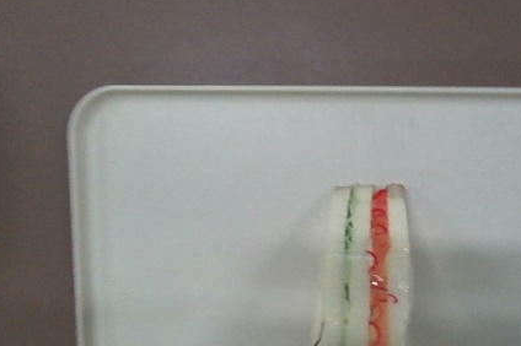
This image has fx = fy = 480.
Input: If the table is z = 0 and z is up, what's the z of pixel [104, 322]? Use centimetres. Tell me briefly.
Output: Its height is 0.0 centimeters.
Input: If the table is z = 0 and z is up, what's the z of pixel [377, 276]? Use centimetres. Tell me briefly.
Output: Its height is 5.8 centimeters.
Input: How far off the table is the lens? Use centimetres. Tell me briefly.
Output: It's 32.5 centimeters up.
